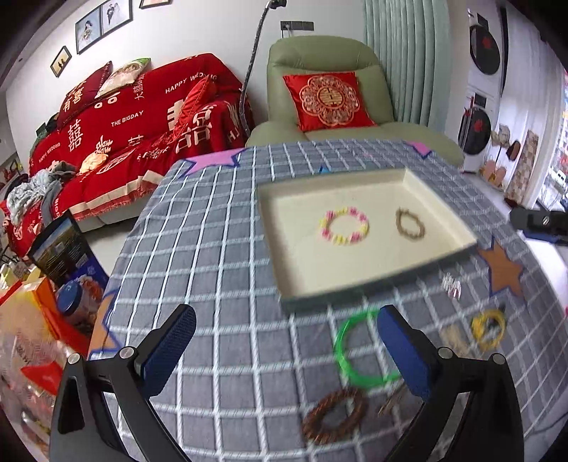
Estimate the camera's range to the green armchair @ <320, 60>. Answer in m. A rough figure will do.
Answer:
0.94 m
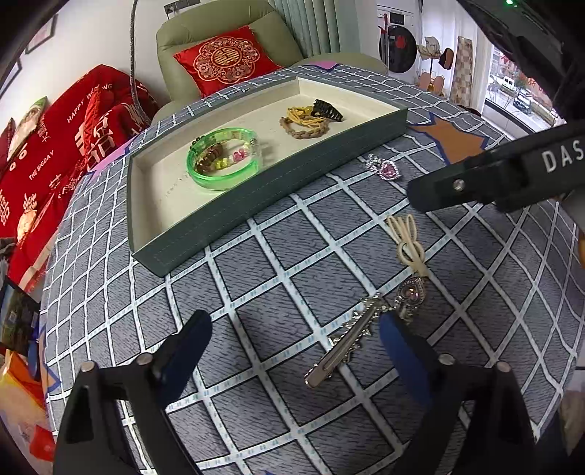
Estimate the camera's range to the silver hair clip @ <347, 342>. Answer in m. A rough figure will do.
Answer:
0.11 m
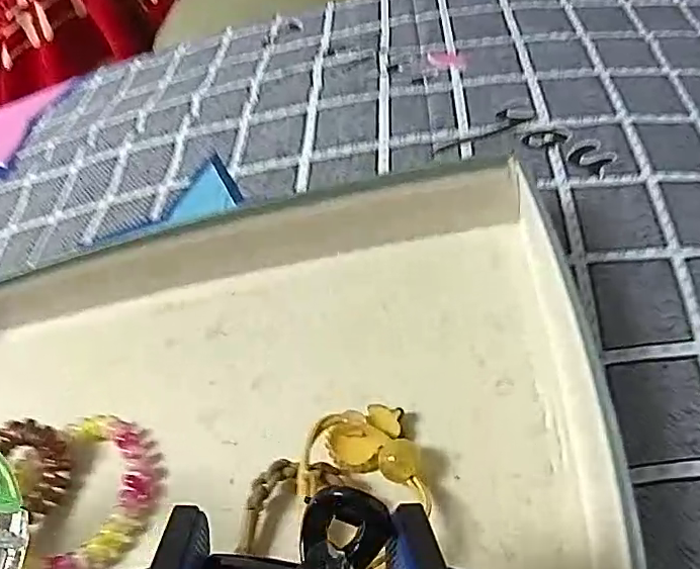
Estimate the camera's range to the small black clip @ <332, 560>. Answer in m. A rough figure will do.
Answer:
0.12 m
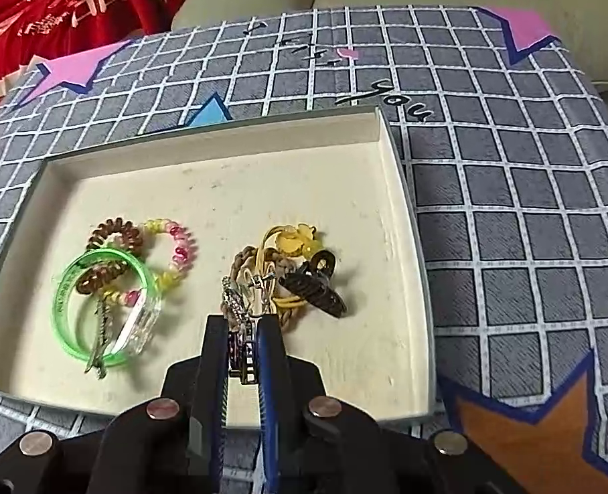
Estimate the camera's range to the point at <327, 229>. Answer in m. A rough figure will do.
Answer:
0.27 m
